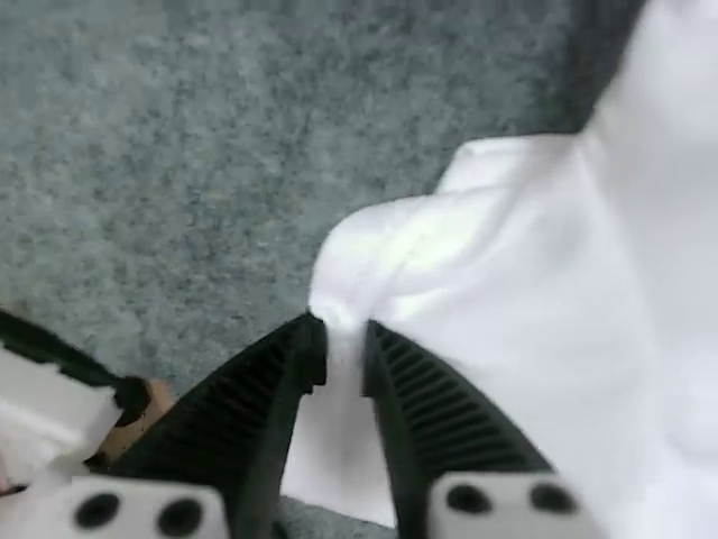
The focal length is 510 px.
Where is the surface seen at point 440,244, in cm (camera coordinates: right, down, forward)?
(1.7, -0.4, 9.8)

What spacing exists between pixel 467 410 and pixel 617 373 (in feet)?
0.122

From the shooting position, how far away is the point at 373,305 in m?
0.108

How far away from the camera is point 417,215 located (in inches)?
3.82

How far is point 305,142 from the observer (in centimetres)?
9.5

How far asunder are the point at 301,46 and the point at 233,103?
0.017 m

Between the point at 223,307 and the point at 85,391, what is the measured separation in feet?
0.151

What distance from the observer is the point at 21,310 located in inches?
5.10

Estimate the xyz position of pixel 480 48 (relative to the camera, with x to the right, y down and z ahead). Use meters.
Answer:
(0.021, -0.034, 0.082)

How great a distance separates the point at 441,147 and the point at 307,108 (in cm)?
2.5

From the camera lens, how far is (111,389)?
0.437ft

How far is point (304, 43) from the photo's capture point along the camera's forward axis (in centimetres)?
8.6

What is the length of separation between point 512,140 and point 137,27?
0.223 ft

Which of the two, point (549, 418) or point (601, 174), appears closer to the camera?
point (601, 174)

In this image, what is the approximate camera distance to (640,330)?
10.4cm

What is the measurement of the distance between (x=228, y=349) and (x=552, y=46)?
0.094 metres

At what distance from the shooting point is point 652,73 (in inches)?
3.15

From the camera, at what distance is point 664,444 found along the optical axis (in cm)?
11.7

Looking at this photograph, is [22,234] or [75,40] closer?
[75,40]

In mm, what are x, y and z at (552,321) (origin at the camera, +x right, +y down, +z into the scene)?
(40, 12, 103)

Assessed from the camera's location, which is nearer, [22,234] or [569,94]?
[569,94]
